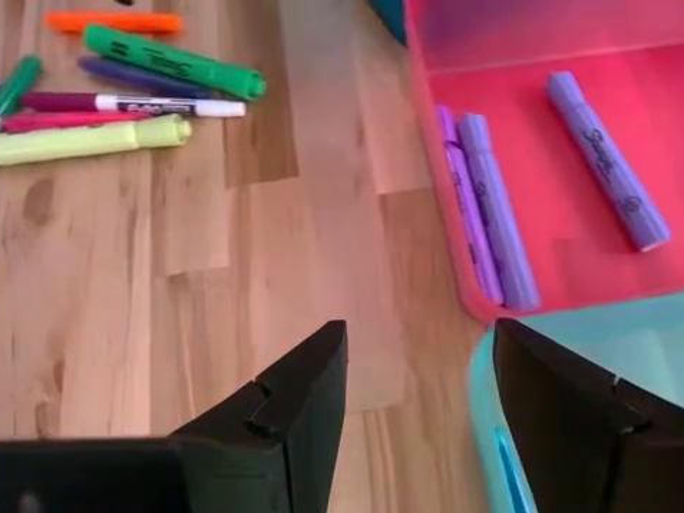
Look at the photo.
Could a small rightward step, from the camera's view, help line the gripper up with the green marker seen at x=119, y=45?
no
After spinning the image half a turn, is the green marker seen at x=119, y=45 on the right-hand side?
yes
